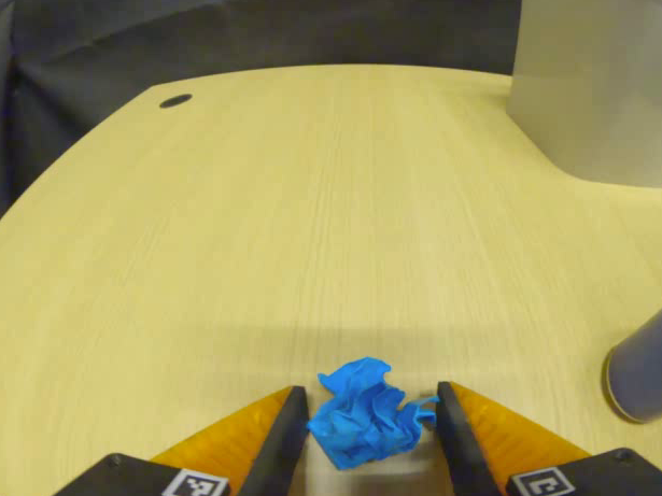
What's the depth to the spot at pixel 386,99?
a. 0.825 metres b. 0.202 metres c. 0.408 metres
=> c
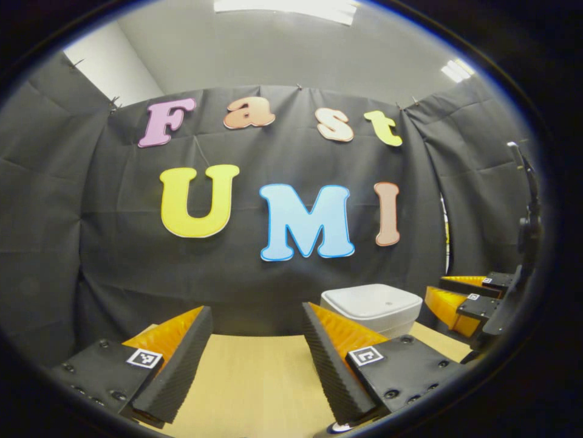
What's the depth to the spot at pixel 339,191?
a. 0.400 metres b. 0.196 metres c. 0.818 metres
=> c
